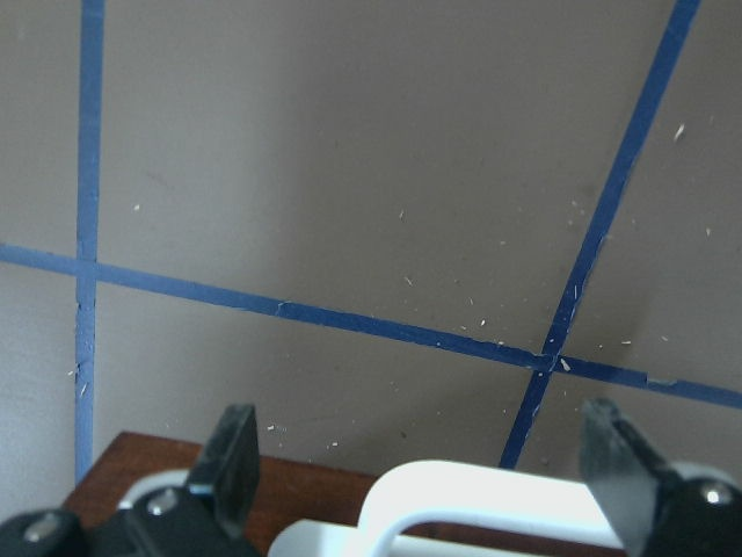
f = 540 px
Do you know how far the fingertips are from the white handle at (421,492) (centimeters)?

2.8

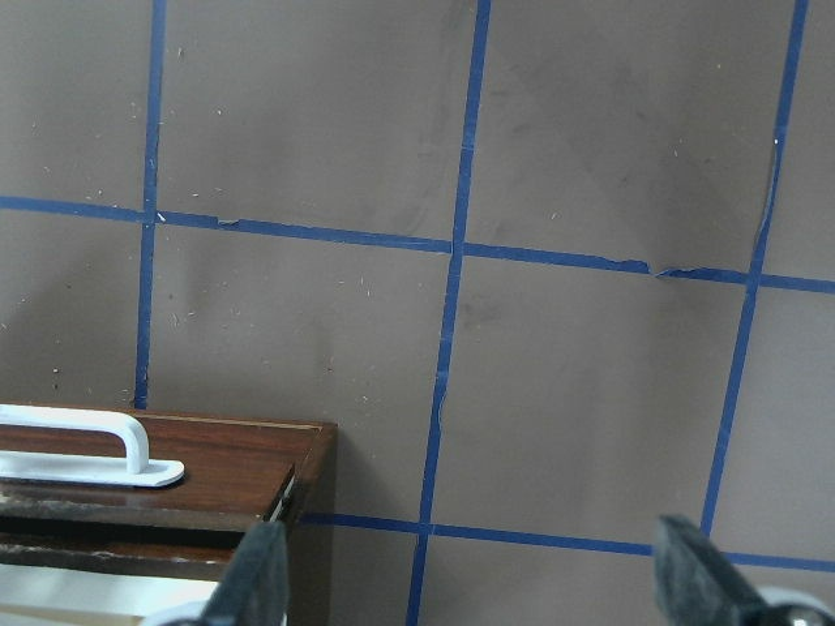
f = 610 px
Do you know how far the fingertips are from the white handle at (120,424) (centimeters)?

28.5

